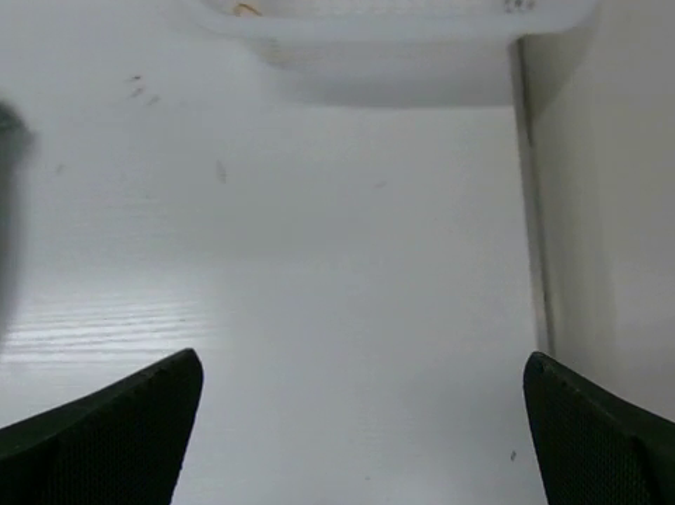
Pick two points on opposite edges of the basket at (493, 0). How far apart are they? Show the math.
Real size ~ 24.3 cm
Opposite edges: (191, 11), (588, 11)
Size in pixels = 588 - 191 = 397 px
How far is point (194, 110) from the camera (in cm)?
41.8
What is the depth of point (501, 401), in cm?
41.5
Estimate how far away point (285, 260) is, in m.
0.412
